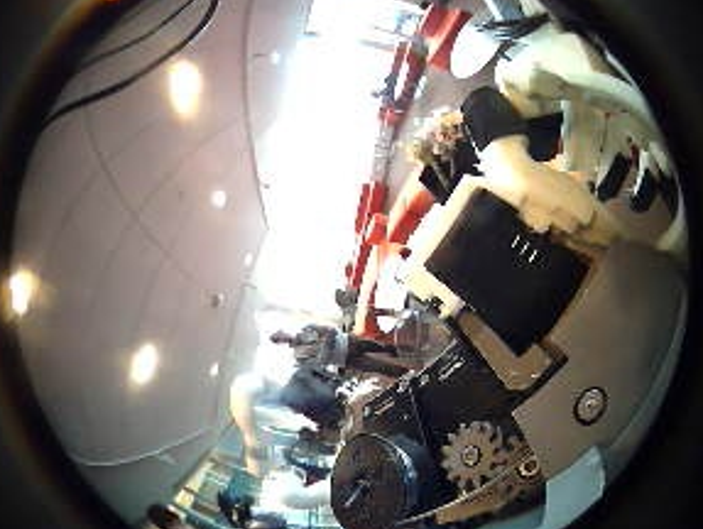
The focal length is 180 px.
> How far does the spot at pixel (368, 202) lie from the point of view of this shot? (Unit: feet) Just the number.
14.6
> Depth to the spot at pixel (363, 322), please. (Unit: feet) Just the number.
9.4
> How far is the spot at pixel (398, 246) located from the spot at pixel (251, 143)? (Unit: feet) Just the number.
9.7
